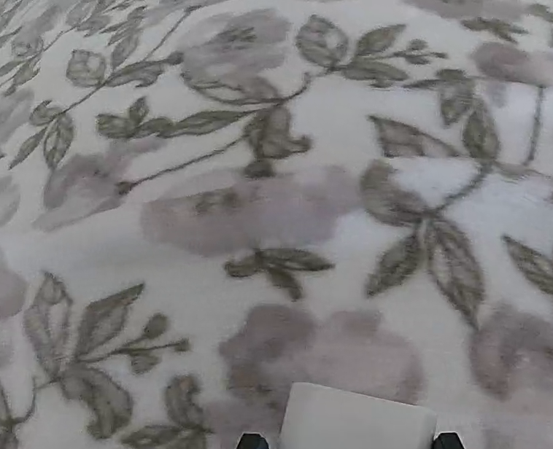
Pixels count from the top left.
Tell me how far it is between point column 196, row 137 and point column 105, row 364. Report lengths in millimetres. 108 mm.
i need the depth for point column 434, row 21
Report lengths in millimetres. 228 mm.
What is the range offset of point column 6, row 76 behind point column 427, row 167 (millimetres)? 129 mm.
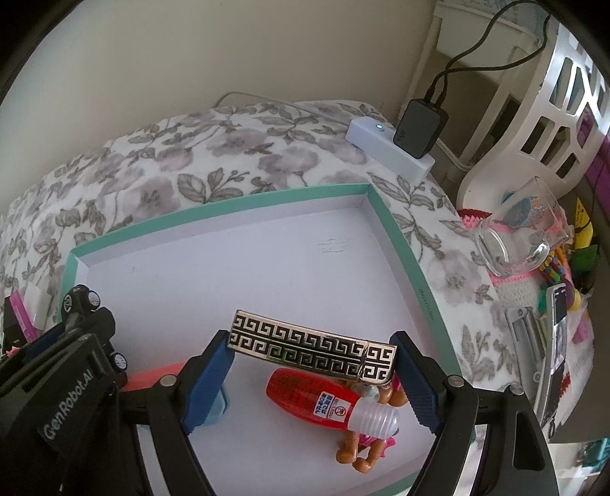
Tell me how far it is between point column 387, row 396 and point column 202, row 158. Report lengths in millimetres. 292 mm.
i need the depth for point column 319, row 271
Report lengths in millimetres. 184 mm.
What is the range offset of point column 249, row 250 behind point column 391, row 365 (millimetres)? 86 mm.
